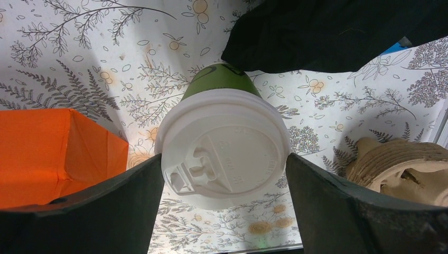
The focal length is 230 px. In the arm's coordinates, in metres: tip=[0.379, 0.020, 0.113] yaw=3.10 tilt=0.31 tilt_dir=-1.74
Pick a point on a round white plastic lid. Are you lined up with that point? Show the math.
Round white plastic lid: at (223, 140)
Spot straight below the gripper: (224, 157)
Error right in the picture ≈ -0.001 m
Error up in the picture ≈ 0.018 m
Picture right, in the arm's axes = (cos(yaw), sin(yaw)) = (cos(3.10), sin(3.10)) = (-0.999, 0.042)
Picture up, in the arm's axes = (-sin(yaw), cos(yaw)) = (-0.042, -0.999)
Move = error right * picture right + error up * picture up = -0.001 * (-0.999, 0.042) + 0.018 * (-0.042, -0.999) = (0.000, -0.018) m
Goal = tip + move = (0.379, 0.020) + (0.000, -0.018) = (0.379, 0.002) m
Distance to move = sqrt(0.000^2 + (-0.018)^2) = 0.018 m
Lined up (within 0.02 m)? 0.018 < 0.02, so yes
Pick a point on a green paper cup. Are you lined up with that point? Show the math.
Green paper cup: at (220, 76)
Spot straight below the gripper: (224, 157)
Error right in the picture ≈ -0.001 m
Error up in the picture ≈ 0.033 m
Picture right, in the arm's axes = (cos(yaw), sin(yaw)) = (cos(3.10), sin(3.10)) = (-0.999, 0.042)
Picture up, in the arm's axes = (-sin(yaw), cos(yaw)) = (-0.042, -0.999)
Move = error right * picture right + error up * picture up = -0.001 * (-0.999, 0.042) + 0.033 * (-0.042, -0.999) = (0.000, -0.033) m
Goal = tip + move = (0.379, 0.020) + (0.000, -0.033) = (0.379, -0.013) m
Distance to move = sqrt(0.000^2 + (-0.033)^2) = 0.033 m
Lined up (within 0.02 m)? 0.033 >= 0.02, so no
